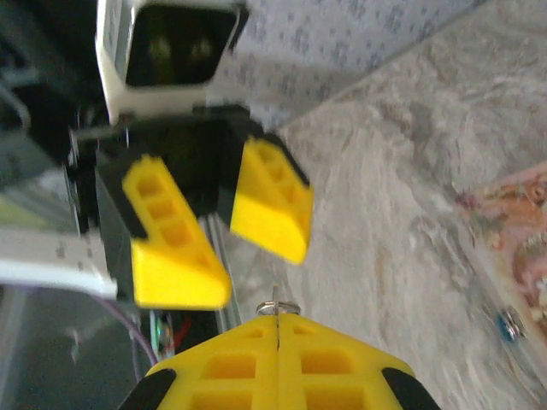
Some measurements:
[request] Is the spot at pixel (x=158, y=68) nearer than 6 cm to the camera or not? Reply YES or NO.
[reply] NO
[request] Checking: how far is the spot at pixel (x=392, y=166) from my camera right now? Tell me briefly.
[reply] Somewhere near 48.8 cm.
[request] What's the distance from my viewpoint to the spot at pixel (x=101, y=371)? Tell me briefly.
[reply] 53.1 cm.
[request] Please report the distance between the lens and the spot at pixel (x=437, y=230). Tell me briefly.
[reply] 41.0 cm or so.
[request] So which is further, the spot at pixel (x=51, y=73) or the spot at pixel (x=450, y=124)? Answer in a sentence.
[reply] That's the spot at pixel (x=450, y=124).
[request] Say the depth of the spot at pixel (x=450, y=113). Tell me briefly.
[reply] Somewhere near 49.1 cm.
